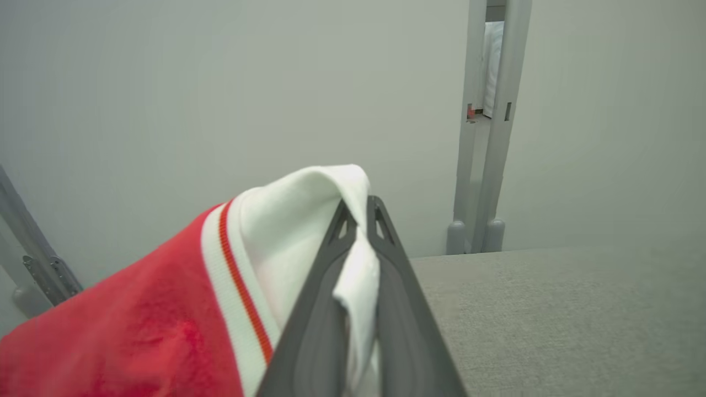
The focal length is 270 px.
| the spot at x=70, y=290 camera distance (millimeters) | 597 |
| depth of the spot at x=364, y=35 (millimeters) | 427 |
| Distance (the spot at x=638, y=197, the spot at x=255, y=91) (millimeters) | 854 |
